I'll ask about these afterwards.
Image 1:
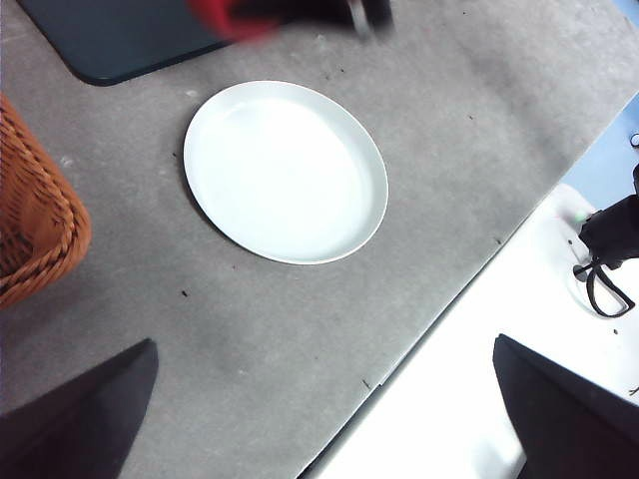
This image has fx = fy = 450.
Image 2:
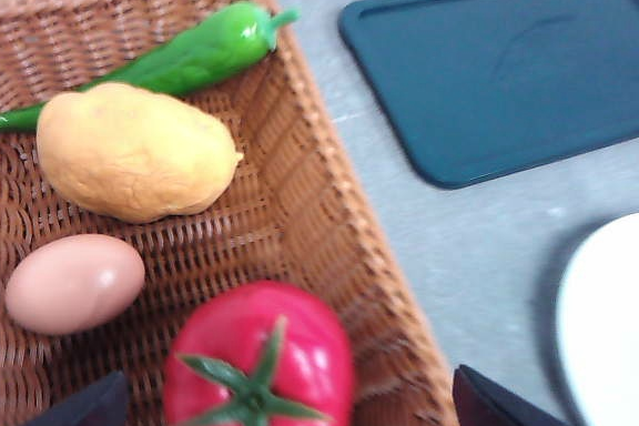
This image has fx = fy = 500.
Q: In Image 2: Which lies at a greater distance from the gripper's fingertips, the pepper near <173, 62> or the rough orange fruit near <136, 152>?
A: the pepper
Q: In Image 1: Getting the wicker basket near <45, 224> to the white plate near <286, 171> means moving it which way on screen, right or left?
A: right
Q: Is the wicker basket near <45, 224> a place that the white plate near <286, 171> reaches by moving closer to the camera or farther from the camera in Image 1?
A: closer
